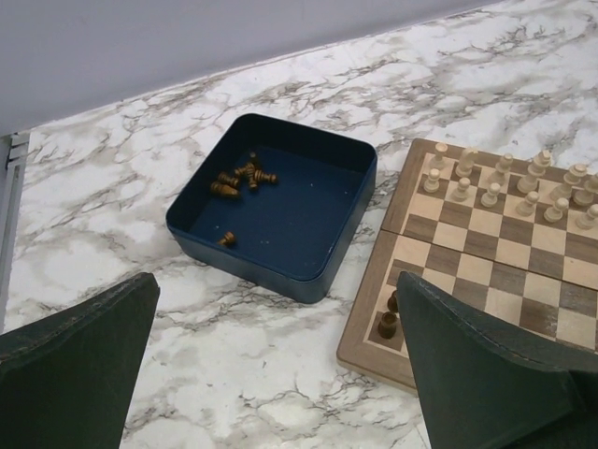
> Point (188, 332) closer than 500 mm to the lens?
Yes
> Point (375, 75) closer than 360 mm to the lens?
No
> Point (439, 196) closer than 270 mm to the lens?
No
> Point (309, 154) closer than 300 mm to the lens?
No
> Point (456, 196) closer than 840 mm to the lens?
Yes
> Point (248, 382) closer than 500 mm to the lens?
Yes
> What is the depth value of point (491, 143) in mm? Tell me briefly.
The depth is 515 mm.
